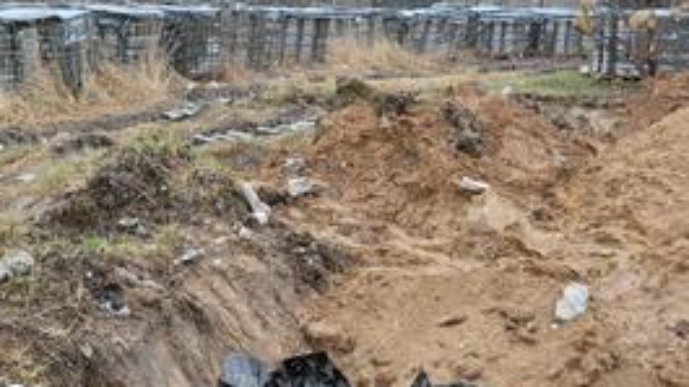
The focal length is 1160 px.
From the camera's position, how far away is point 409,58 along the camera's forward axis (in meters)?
22.1

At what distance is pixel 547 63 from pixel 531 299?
1703 cm

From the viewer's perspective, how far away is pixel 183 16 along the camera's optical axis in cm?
1734

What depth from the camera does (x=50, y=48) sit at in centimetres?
1332

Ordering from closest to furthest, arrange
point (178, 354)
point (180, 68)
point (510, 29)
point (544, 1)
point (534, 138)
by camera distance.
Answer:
point (178, 354) → point (534, 138) → point (180, 68) → point (510, 29) → point (544, 1)

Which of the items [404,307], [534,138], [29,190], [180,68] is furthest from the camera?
[180,68]

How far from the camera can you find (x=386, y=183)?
7.87m

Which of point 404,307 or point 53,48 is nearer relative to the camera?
point 404,307

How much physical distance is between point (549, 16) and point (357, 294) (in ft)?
61.6

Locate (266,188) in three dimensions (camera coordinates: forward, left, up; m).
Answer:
(7.37, 0.50, 0.03)

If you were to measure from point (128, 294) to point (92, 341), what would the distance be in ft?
1.77

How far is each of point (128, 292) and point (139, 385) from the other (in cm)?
56

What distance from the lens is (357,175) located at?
801cm

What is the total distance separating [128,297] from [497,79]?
522 inches

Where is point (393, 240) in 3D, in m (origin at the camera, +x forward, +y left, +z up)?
(6.96, -0.28, -0.28)

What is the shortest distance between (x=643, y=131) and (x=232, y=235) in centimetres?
480

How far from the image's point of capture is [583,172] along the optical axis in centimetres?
871

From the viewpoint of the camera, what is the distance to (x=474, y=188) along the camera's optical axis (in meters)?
7.73

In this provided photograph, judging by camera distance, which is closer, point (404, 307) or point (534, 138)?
point (404, 307)

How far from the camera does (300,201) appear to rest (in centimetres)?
737

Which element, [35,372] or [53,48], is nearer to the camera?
[35,372]

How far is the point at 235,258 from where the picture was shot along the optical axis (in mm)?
5919

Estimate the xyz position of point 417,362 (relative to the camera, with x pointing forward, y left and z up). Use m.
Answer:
(5.67, -0.34, -0.81)
